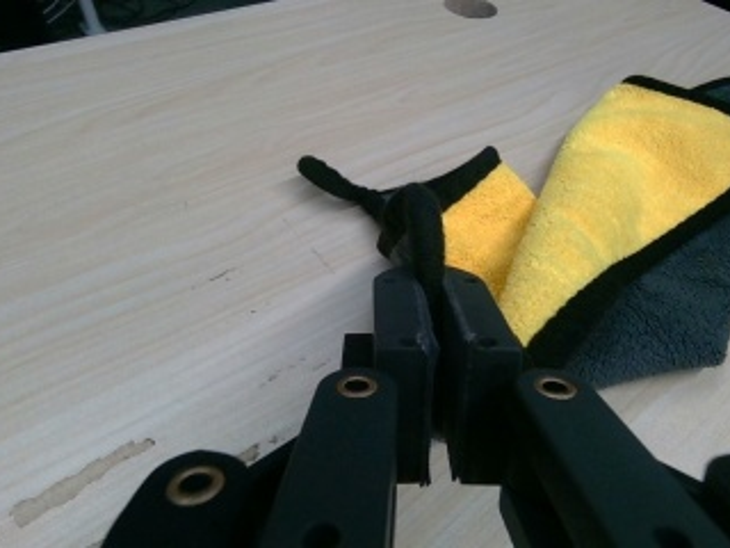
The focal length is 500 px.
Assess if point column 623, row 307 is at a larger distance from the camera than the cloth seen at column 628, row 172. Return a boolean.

False

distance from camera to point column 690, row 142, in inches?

It's 11.2 in away.

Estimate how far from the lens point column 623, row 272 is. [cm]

I'd say 21.4 cm.

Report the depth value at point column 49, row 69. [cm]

I'd say 33.6 cm.

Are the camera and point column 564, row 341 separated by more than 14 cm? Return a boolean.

True

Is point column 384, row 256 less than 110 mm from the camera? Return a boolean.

False

